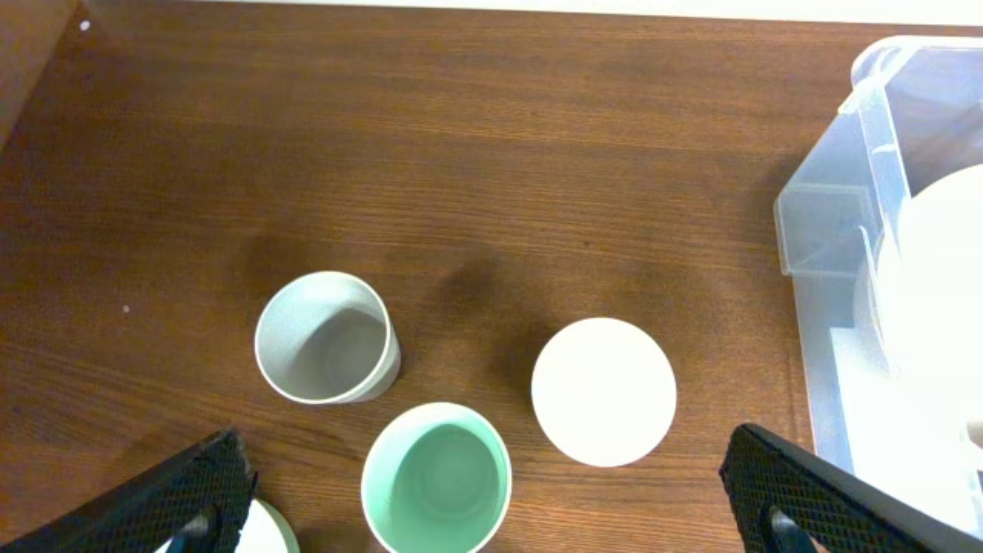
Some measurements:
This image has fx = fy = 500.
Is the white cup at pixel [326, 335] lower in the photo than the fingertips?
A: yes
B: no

B

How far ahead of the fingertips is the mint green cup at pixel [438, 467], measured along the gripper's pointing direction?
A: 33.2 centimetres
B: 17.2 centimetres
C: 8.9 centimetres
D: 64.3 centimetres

B

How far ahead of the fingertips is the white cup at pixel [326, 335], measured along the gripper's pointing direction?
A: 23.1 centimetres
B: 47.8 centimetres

A

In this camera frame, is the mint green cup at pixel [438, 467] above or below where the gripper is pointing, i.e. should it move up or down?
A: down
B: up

A

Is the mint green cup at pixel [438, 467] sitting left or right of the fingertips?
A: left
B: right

A

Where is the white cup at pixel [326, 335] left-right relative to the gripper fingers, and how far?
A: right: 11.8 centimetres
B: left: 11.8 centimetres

B

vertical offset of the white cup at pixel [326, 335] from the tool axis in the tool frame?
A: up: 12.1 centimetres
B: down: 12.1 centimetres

B

